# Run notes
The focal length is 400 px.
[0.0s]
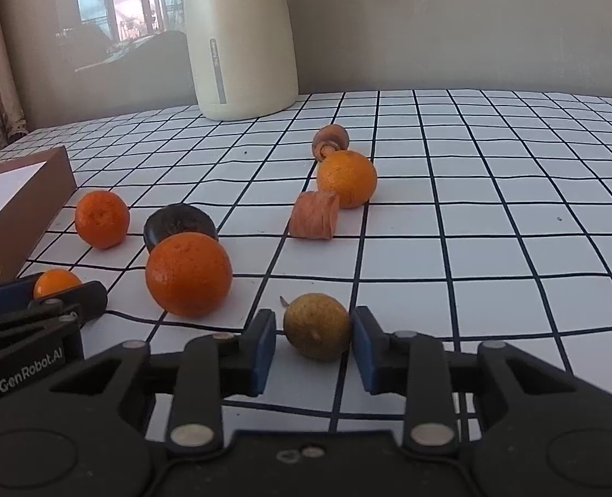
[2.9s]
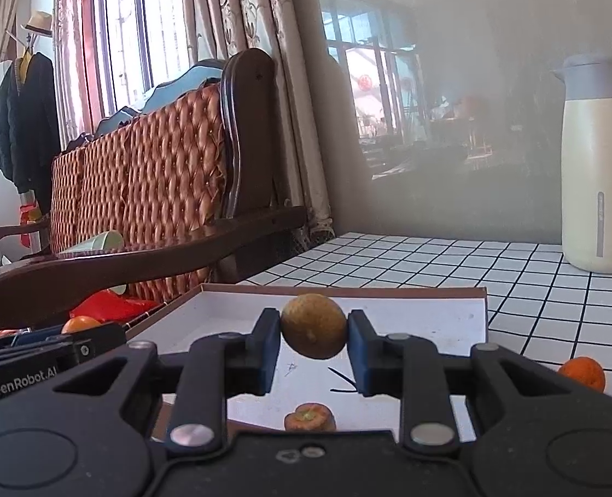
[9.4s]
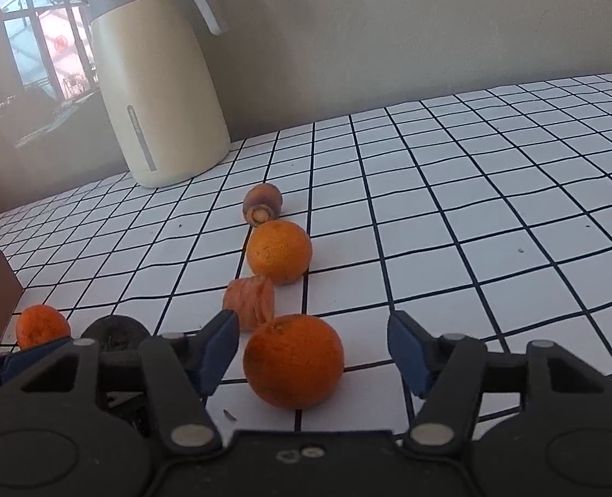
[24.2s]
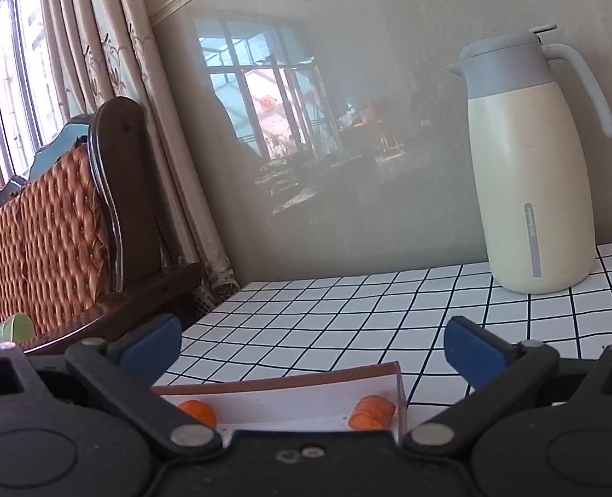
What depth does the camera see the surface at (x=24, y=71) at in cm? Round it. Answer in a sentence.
The surface at (x=24, y=71) sits about 122 cm away.
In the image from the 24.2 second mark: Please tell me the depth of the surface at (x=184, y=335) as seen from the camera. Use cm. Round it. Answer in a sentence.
The surface at (x=184, y=335) sits about 58 cm away.
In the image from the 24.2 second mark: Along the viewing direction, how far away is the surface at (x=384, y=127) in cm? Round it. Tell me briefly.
Roughly 55 cm from the viewpoint.
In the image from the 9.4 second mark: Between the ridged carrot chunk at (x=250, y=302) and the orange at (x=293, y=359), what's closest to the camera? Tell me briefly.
Should be the orange.
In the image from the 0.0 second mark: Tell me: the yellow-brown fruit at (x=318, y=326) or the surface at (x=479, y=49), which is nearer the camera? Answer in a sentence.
That would be the yellow-brown fruit at (x=318, y=326).
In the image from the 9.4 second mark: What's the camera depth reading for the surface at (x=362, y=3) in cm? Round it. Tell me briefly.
Estimated at 45 cm.
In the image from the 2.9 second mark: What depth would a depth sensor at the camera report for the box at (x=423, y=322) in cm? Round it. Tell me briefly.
Looks like 39 cm.
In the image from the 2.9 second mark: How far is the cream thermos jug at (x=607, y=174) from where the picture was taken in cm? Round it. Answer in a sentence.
I'd say 38 cm.
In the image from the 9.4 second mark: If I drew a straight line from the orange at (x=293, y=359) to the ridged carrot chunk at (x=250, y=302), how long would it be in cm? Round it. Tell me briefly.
Somewhere around 8 cm.
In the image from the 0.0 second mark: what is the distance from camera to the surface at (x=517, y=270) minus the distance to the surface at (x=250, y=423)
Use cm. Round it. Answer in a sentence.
It's 5 cm deeper.
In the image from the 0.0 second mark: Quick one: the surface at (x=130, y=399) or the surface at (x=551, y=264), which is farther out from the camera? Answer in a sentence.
The surface at (x=551, y=264) is more distant.
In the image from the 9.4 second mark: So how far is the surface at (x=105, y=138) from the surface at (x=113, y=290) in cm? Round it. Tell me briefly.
Estimated: 38 cm.
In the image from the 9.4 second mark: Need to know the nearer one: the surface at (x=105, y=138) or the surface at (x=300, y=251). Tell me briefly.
The surface at (x=300, y=251), I think.
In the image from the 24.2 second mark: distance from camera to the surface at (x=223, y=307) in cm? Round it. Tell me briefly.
Depth: 66 cm.
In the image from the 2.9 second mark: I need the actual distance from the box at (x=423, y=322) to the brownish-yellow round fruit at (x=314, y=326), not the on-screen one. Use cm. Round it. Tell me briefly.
Looks like 29 cm.
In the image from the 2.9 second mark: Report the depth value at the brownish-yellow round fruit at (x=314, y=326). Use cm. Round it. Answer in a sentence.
That's 13 cm.
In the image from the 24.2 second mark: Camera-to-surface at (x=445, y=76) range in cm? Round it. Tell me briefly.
About 48 cm.
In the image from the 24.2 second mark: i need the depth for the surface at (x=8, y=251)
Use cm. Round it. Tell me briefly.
100 cm.
